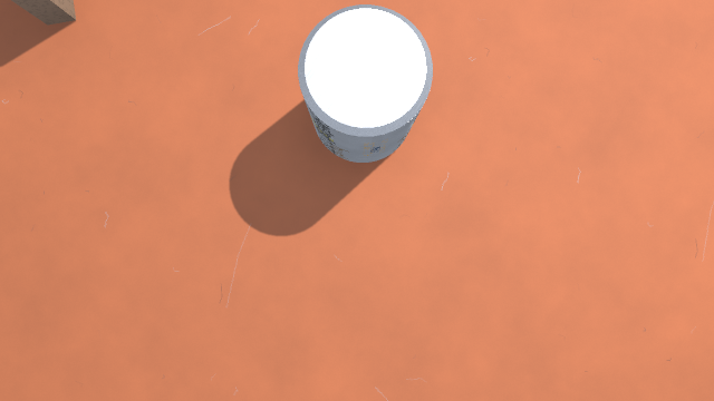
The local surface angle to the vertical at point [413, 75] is 90°.
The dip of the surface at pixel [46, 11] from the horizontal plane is 90°.
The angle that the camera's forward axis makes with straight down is 4°.
